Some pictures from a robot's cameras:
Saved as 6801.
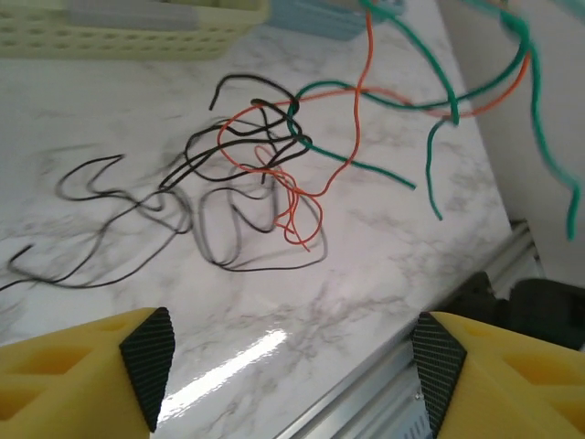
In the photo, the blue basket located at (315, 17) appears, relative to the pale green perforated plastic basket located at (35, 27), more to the right.
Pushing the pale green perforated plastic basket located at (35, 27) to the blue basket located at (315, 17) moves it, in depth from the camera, farther
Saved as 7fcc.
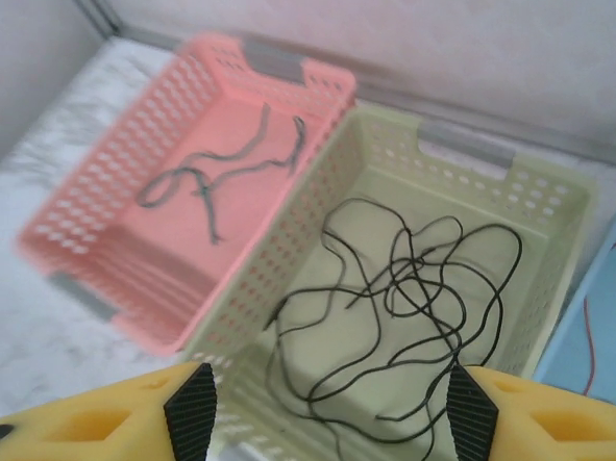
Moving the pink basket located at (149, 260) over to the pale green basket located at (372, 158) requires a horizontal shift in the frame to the right.
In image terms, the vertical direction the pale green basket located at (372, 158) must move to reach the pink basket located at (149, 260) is down.
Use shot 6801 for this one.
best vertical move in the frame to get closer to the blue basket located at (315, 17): up
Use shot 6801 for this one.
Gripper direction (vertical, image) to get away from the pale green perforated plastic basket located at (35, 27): down.
